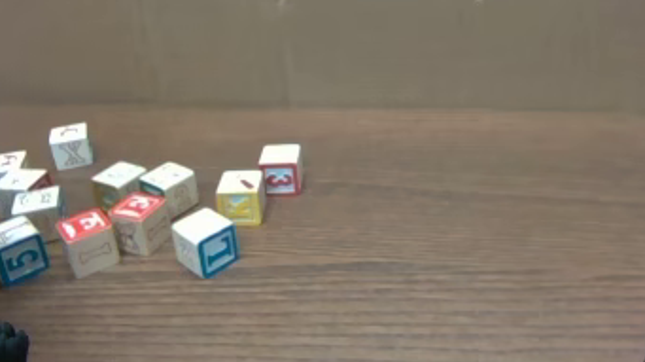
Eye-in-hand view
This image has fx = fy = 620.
1. In the real world, how wide is the lettered cube at (241, 184)?
Around 35 millimeters.
2. What is the depth value of the animal cube at (203, 232)?
Around 396 millimeters.
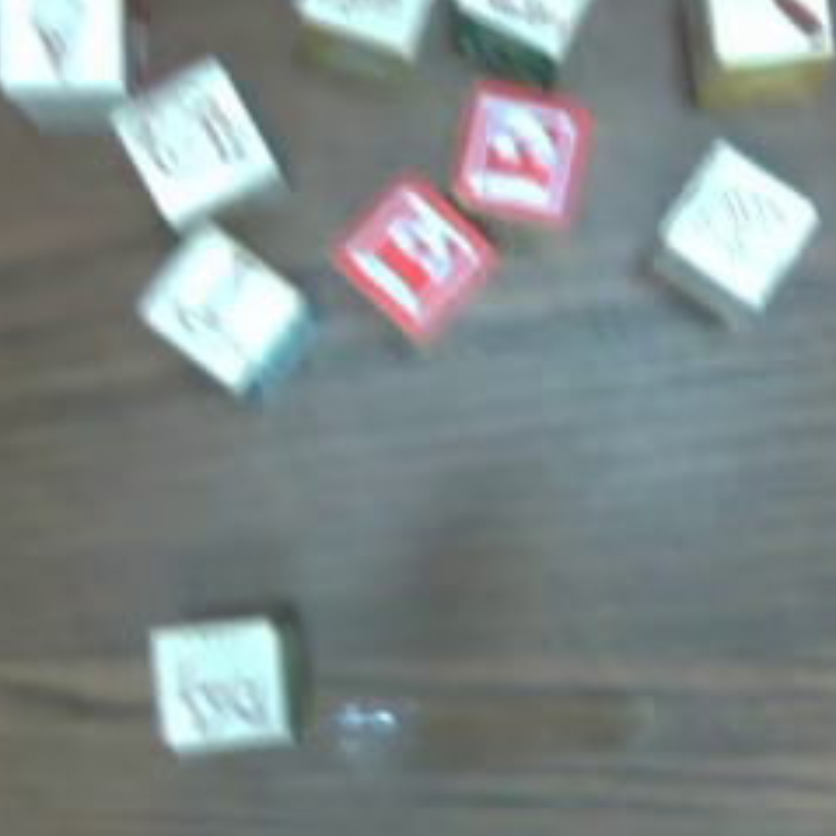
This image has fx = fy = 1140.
3. What is the depth value of the lettered cube at (187, 127)?
Around 276 millimeters.
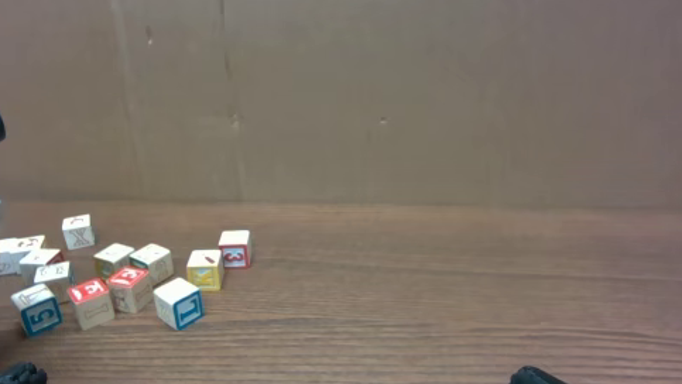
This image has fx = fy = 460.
4. What is the depth value of the animal cube at (177, 295)?
Around 396 millimeters.
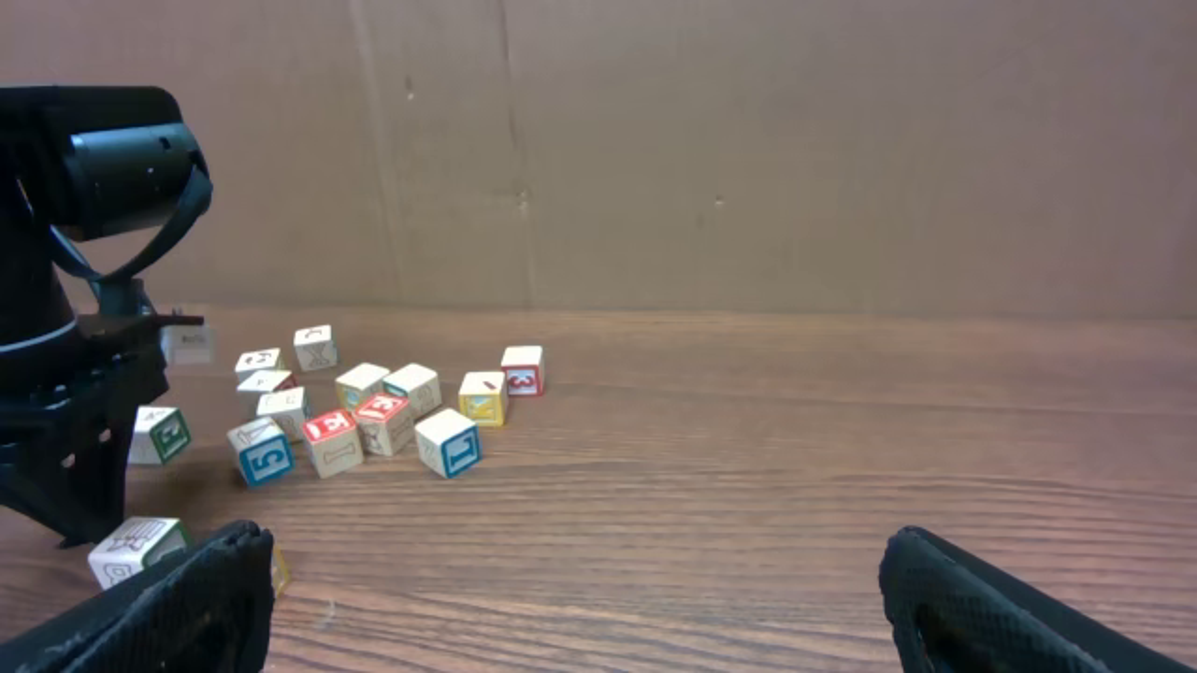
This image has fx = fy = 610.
5. What is the depth value of the lettered cube at (483, 384)?
Around 451 millimeters.
